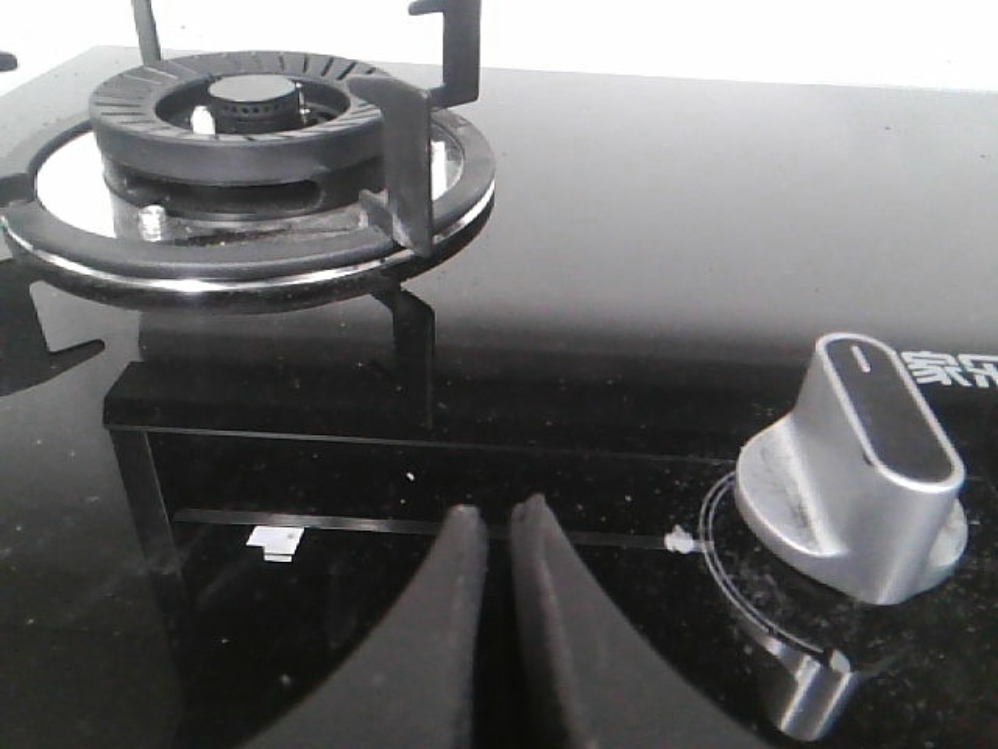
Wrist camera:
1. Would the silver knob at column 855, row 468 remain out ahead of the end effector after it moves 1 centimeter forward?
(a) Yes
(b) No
a
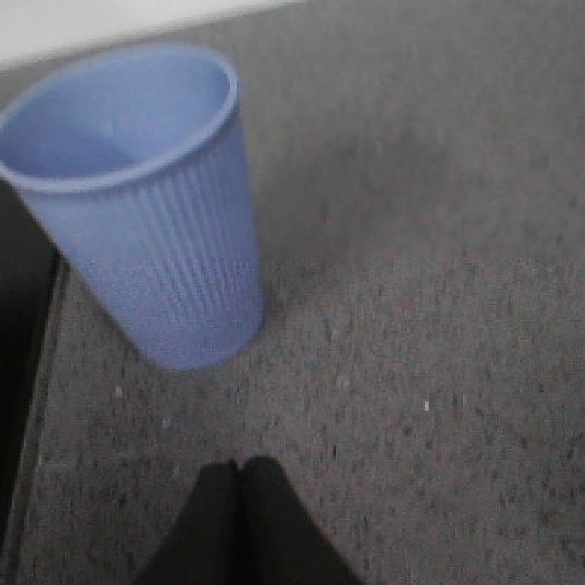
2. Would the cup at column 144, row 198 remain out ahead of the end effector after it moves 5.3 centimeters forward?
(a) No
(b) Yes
b
